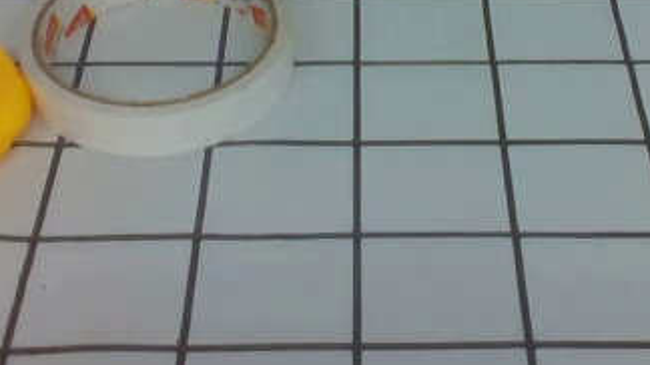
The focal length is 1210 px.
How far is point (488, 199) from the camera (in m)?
0.398
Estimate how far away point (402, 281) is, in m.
0.372
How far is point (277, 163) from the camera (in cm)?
40.8
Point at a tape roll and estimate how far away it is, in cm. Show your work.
Pixel: (133, 129)
Edge pixels: (20, 59), (291, 48)
Apparent size = √((291 − 20)² + (59 − 48)²) = 271 px
True size ≈ 9.3 cm
Depth = focal length × true size ÷ apparent size = 1210 × 9.3 ÷ 271 = 41.5 cm
